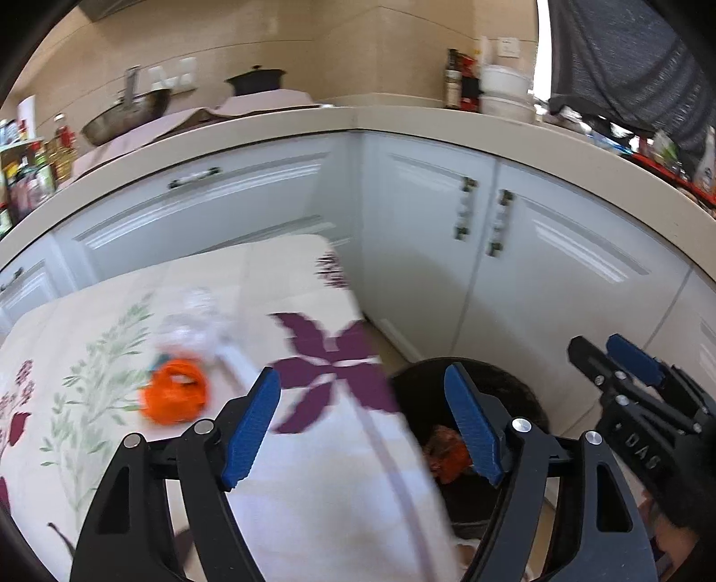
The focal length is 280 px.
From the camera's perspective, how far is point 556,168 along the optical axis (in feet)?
0.844

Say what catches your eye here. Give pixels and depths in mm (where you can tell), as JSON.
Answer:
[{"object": "black trash bin", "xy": [514, 385], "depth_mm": 372}, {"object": "clear plastic bag", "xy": [197, 322]}, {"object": "crumpled orange bag", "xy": [176, 396], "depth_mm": 136}]

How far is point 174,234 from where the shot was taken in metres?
0.498

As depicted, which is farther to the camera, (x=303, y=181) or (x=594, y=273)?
(x=303, y=181)

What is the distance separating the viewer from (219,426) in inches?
2.86

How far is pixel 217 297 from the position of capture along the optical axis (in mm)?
261

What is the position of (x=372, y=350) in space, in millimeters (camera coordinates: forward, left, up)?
(211, -8, -39)

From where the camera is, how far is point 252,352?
20.7 centimetres

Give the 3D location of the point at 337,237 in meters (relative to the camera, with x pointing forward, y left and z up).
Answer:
(0.774, 0.069, 0.182)

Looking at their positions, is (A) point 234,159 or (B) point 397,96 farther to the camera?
(B) point 397,96

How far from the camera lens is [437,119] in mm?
386

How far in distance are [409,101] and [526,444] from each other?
89.2 centimetres

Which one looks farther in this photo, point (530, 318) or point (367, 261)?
point (367, 261)

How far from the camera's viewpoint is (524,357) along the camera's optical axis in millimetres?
445

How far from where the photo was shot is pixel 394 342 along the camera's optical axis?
88.7cm

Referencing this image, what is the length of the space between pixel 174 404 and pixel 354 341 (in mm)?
143

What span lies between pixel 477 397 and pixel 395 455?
84 mm

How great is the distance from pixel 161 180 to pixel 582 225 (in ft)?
2.445
